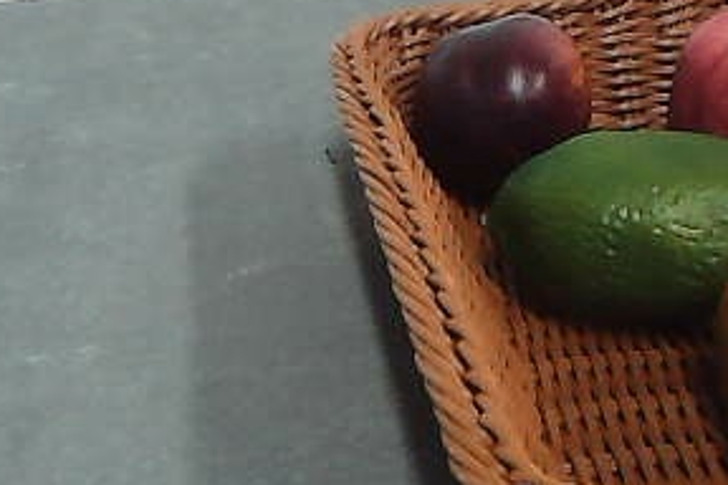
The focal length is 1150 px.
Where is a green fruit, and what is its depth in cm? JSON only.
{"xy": [643, 223], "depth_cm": 30.5}
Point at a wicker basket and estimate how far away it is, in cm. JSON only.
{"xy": [628, 458], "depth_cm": 28.9}
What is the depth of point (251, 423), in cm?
33.5
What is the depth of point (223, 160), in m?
0.487
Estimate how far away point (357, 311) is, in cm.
37.8
